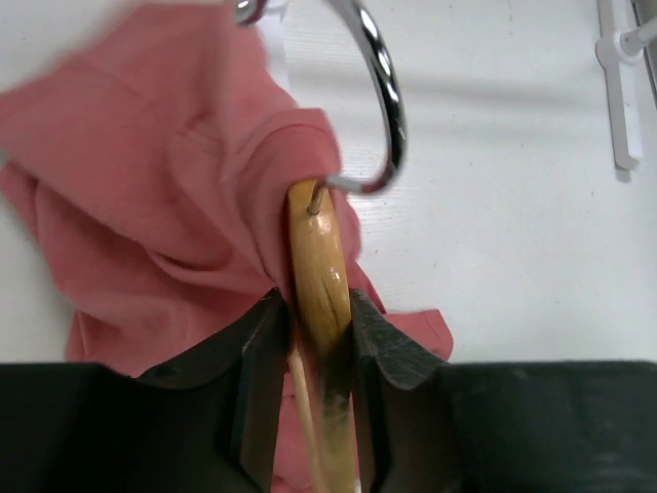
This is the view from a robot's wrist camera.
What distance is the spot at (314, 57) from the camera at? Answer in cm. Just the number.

40.1

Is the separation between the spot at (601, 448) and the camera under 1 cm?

no

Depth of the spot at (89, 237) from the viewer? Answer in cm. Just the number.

28.4

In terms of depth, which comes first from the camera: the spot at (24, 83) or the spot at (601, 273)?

spot at (24, 83)

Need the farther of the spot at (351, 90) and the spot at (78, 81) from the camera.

spot at (351, 90)

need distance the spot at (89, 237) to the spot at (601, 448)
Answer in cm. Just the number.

32.0

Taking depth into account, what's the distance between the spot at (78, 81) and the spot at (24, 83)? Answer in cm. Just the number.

3.7

